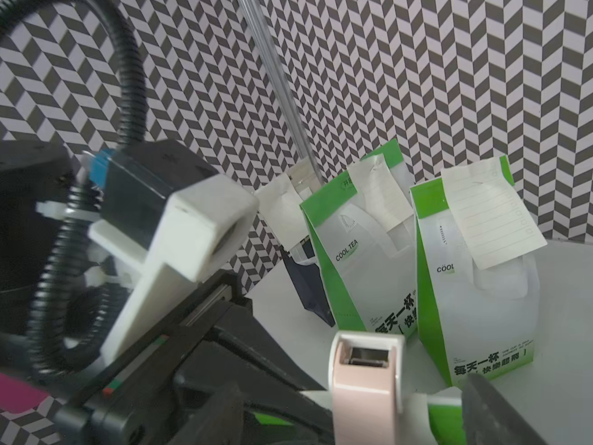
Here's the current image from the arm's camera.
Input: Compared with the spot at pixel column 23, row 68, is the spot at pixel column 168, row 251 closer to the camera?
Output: yes
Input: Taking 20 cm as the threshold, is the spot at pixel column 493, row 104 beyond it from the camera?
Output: yes
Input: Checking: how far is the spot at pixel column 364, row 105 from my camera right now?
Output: ~64.3 cm
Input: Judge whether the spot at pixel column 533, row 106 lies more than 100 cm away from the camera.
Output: no
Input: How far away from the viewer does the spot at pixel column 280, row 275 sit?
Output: ~73.9 cm
